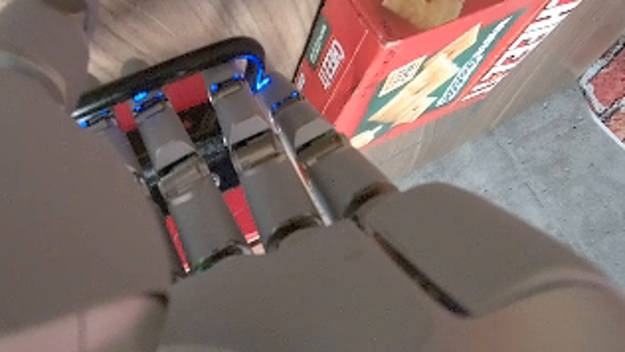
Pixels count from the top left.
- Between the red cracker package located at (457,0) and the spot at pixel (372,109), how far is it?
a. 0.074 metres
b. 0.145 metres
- a.
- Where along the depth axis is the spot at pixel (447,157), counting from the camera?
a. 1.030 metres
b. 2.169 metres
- a.
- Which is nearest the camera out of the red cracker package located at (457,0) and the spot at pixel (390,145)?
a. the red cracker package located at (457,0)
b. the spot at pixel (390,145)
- a.
